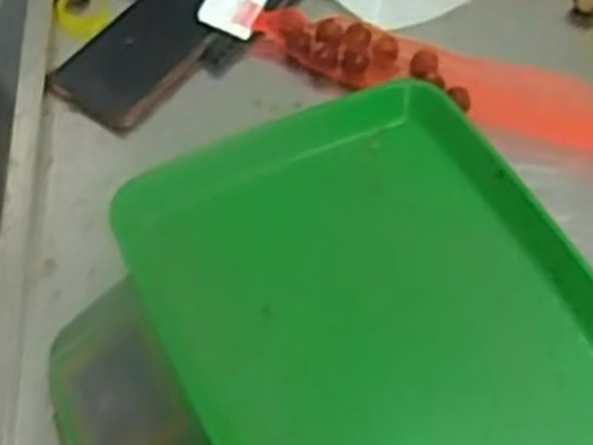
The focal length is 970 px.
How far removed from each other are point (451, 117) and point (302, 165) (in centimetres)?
9.8

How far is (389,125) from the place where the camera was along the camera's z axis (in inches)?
23.60

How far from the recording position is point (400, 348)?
520 millimetres

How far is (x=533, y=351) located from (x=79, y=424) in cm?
25.7

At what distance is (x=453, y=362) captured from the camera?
1.691 feet

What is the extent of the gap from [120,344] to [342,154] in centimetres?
17.3

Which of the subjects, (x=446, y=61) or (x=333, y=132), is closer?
(x=333, y=132)

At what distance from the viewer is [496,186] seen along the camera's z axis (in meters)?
0.576

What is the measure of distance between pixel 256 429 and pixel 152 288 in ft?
0.314

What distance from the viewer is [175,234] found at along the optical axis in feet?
1.762

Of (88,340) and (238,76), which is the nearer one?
(88,340)

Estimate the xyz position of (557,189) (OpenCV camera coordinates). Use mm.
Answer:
(190, -24, 701)

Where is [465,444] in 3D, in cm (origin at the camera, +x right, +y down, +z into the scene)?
(8.7, 11.4, 49.0)

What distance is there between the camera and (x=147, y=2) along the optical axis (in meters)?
0.805

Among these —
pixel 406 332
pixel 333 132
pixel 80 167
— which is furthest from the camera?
pixel 80 167

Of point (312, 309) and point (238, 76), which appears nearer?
point (312, 309)

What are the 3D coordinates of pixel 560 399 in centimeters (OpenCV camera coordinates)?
(13.8, 9.3, 49.9)

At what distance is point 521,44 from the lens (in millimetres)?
827

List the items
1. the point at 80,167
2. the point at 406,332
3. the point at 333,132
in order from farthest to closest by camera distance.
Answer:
the point at 80,167, the point at 333,132, the point at 406,332

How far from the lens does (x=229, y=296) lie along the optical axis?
0.522 m

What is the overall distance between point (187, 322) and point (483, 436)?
0.165 meters

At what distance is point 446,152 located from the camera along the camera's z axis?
1.930 feet

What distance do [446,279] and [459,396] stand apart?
69 millimetres
